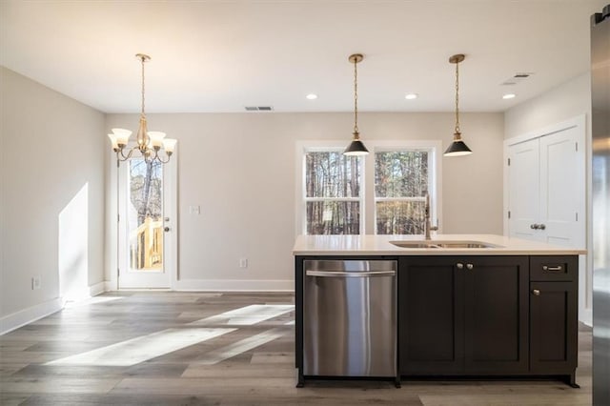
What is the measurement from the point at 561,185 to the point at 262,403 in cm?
392

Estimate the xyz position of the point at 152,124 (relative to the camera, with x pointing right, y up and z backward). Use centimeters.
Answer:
(-227, 117, -460)

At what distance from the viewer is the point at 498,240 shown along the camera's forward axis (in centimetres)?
266

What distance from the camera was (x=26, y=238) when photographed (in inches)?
129

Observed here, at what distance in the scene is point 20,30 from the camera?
2.42 meters

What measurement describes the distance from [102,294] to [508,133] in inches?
248

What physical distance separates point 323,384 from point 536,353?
1.48 metres

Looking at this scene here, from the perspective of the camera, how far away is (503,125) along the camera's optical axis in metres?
4.63

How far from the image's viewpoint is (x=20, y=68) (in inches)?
122

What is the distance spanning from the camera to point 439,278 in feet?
6.98

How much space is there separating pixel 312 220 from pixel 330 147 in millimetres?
1142

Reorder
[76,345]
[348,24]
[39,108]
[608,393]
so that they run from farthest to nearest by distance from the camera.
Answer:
[39,108] → [76,345] → [348,24] → [608,393]

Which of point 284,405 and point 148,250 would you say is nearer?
point 284,405

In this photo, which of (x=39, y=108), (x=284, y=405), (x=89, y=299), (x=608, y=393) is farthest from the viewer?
(x=89, y=299)

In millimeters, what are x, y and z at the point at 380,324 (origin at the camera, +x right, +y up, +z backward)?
(516, -828, -2113)

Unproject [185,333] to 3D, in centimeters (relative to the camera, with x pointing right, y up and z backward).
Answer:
(-118, -129, -307)

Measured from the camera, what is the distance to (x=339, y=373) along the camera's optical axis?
2.15 meters

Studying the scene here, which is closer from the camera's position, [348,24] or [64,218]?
[348,24]

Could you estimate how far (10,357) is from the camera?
2.58 meters

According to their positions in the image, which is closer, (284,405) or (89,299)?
(284,405)

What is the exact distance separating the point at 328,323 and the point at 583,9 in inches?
112

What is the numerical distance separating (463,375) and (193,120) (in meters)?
4.44

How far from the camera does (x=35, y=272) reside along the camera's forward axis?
342 cm
